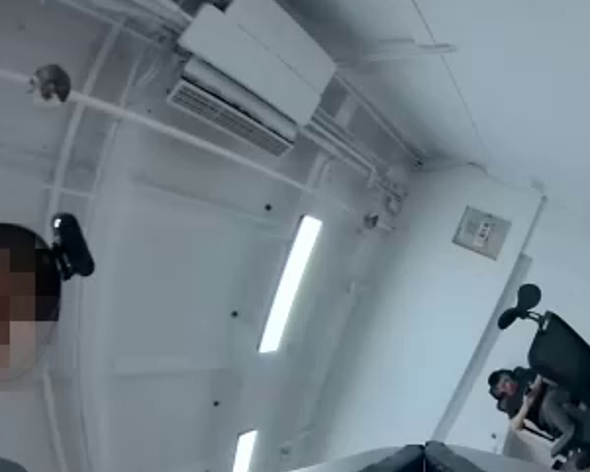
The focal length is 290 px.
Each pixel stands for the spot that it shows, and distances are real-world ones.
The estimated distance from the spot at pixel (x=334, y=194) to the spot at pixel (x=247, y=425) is 2.66 m.
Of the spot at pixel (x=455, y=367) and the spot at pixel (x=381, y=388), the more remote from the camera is the spot at pixel (x=381, y=388).
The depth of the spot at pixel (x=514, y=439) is 1.87 m.
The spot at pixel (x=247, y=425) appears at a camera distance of 3.09 m.
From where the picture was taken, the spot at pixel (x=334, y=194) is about 2.87 m away.
